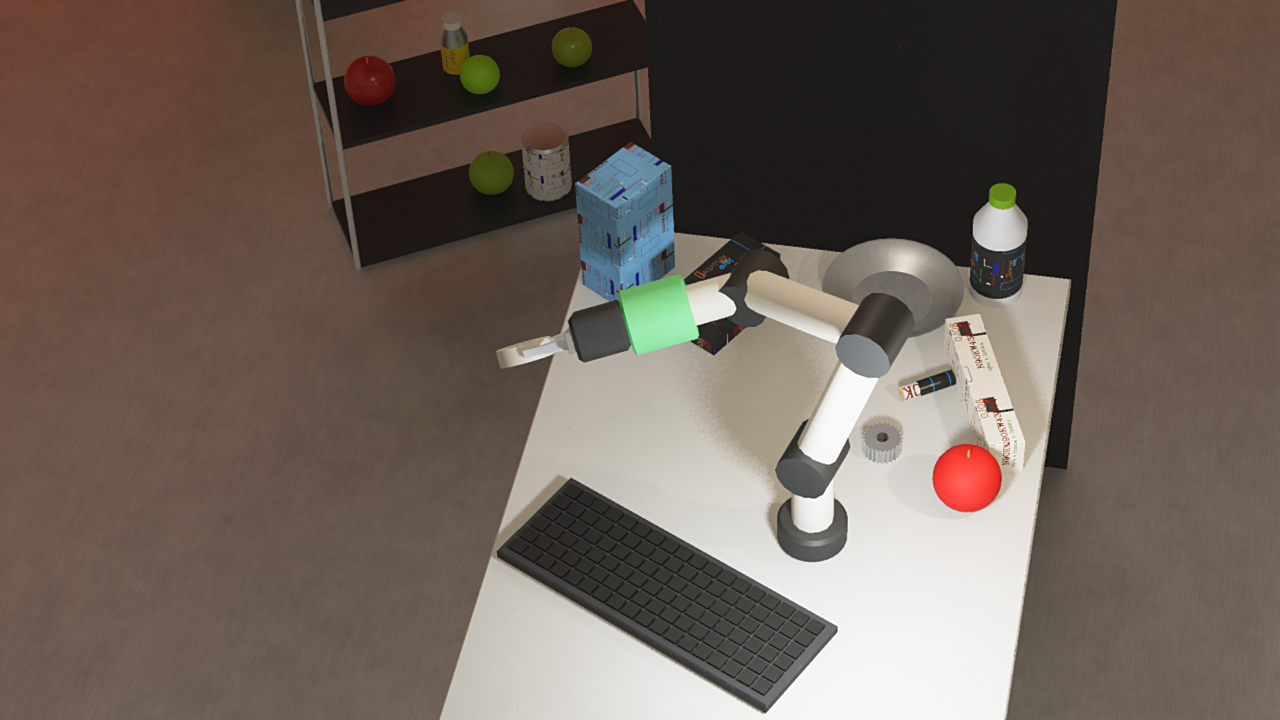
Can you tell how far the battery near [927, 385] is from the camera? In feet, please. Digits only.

10.5

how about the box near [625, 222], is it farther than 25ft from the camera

No

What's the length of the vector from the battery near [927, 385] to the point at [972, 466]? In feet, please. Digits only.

0.6

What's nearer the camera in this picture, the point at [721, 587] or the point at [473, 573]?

point at [721, 587]

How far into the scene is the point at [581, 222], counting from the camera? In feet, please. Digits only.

10.8

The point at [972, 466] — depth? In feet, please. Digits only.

10.0

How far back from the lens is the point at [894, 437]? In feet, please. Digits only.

10.4

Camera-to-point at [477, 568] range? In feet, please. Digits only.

13.2

